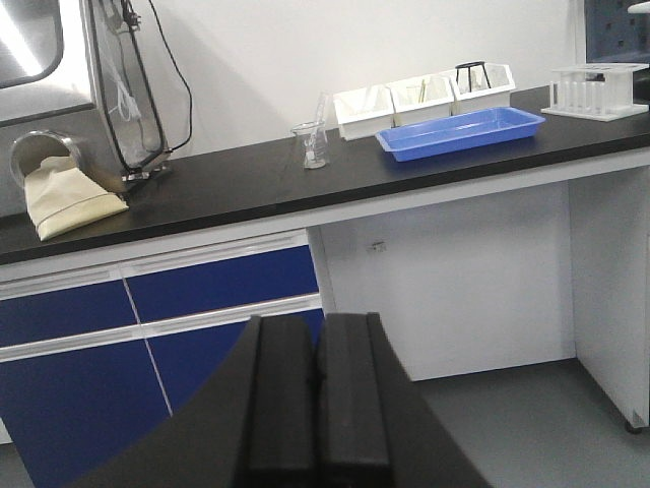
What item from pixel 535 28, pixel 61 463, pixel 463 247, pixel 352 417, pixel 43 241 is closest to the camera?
pixel 352 417

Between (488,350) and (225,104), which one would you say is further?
(225,104)

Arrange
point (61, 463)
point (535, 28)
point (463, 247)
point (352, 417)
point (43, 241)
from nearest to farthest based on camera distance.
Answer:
point (352, 417)
point (43, 241)
point (61, 463)
point (463, 247)
point (535, 28)

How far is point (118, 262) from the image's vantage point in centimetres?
102.8

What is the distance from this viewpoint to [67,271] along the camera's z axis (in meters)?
1.04

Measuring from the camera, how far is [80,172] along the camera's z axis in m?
1.11

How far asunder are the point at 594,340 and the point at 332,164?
84.9 cm

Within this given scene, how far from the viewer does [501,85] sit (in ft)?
4.48

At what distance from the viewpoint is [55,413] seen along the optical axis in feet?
3.77

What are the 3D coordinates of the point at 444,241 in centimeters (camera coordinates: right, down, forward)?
(37.4, 3.8, 138.0)

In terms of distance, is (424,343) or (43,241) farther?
(424,343)

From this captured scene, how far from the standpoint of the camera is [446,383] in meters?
1.51

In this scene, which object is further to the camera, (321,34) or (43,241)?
(321,34)

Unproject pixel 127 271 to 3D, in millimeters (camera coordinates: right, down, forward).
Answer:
(-373, 90, 1033)

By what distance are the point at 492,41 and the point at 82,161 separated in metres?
1.22

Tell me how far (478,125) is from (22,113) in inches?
40.88

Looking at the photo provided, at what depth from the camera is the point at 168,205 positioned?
1110mm

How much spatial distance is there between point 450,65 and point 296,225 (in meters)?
0.90

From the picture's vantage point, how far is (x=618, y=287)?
1.15 m

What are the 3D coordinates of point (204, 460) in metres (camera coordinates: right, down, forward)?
(-0.014, 0.031, 0.067)

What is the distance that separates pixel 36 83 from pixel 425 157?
0.85 m

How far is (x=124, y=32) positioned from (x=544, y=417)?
154.4 cm

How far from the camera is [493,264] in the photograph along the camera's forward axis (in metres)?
1.40
